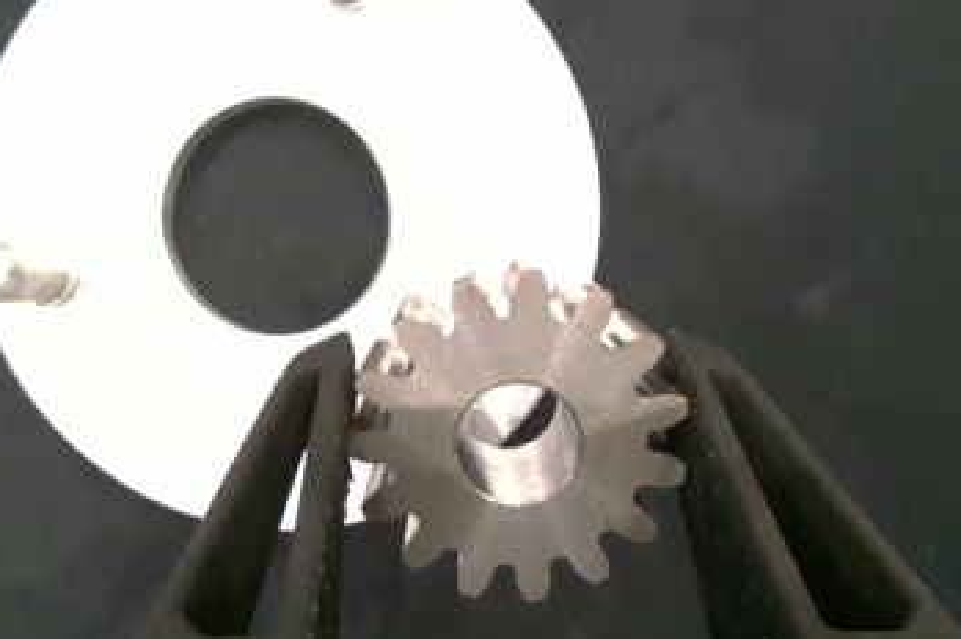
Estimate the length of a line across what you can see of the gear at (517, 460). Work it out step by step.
True size ≈ 3.7 cm
Endpoints: (512, 565), (527, 270)
Size in pixels = √((527 - 512)² + (565 - 270)²) = 295 px
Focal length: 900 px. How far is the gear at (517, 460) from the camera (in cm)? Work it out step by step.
Distance = focal length · true size / size in pixels = 900 · 3.7 / 295 = 11.3 cm
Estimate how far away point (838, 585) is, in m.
0.086
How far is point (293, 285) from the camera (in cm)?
20.5
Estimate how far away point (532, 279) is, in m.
0.106
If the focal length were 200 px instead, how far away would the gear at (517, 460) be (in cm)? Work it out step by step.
Distance = focal length · true size / size in pixels = 200 · 3.7 / 295 = 2.5 cm
